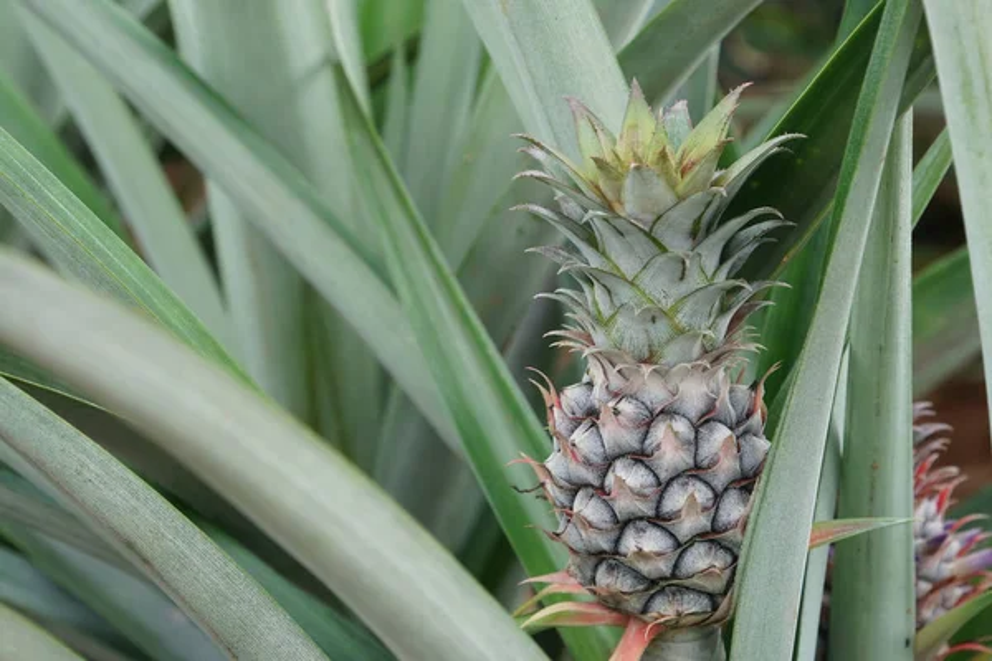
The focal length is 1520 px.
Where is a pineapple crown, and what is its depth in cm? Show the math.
Location: (653, 233)
Edge pixels: (637, 85), (670, 366)
Size in pixels = √((670 − 637)² + (366 − 85)²) = 283 px
Real size ≈ 10.9 cm
Distance from the camera = focal length × real size / size in pixels = 1520 × 10.9 / 283 = 58.5 cm
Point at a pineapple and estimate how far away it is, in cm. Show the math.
Location: (653, 361)
Edge pixels: (634, 83), (658, 628)
Size in pixels = √((658 − 634)² + (628 − 83)²) = 546 px
Real size ≈ 21.4 cm
Distance from the camera = focal length × real size / size in pixels = 1520 × 21.4 / 546 = 59.6 cm
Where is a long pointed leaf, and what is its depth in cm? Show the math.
Location: (880, 435)
Edge pixels: (870, 653), (910, 113)
Size in pixels = √((910 − 870)² + (653 − 113)²) = 541 px
Real size ≈ 22.2 cm
Distance from the camera = focal length × real size / size in pixels = 1520 × 22.2 / 541 = 62.4 cm
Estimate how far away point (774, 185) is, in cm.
64.2
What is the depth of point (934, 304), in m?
0.885
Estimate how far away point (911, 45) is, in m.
0.525
